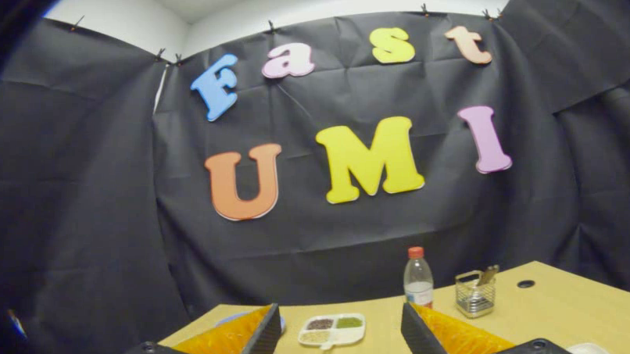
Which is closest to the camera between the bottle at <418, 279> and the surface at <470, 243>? The bottle at <418, 279> is closer.
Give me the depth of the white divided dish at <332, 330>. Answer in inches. Around 19.8 in.
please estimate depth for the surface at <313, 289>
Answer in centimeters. It's 82.2 cm away.
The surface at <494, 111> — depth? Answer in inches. The camera is 32.0 in from the surface at <494, 111>.
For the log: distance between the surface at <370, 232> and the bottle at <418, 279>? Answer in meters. It comes to 0.398 m.
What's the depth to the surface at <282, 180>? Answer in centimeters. I'd estimate 93.1 cm.
